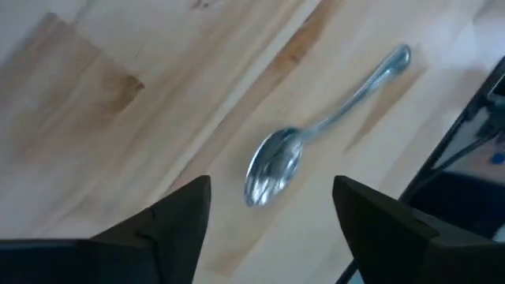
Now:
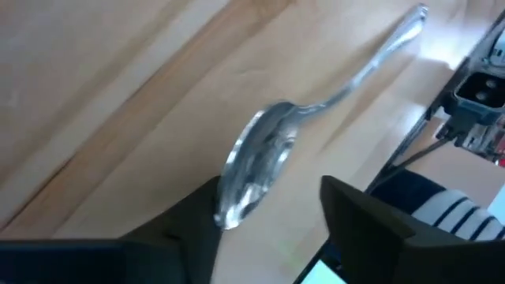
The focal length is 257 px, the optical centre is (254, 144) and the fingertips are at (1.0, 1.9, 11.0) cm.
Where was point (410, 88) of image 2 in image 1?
[425, 96]
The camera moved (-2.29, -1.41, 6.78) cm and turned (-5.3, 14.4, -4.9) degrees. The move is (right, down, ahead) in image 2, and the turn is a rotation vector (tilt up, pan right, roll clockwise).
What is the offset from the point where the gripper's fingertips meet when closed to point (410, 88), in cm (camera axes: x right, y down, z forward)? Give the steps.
Match in image 1: (425, 96)
Lens distortion: small
With the camera's turn undone = (425, 96) rotated by (5.3, -14.4, 4.9) degrees = (350, 89)
Parallax in x = 350 - 410 = -60 px
Pixels from centre = 350 - 254 = 96 px
Depth = (focal length * move right - pixels from centre * move ahead) / parallax = (257 * (-2.29) - 96 * 6.78) / (-60) = (-588.53 - 650.88) / (-60) = -1239.41 / (-60) = 20.7 cm
Right of the camera: about 12.8 cm
Down from the camera: about -4.5 cm
Offset = (right, down, depth) - fingertips = (12.8, -4.5, 20.7) - (1.0, 1.9, 11.0) = (11.8, -6.4, 9.7) cm
Between the fingers? no
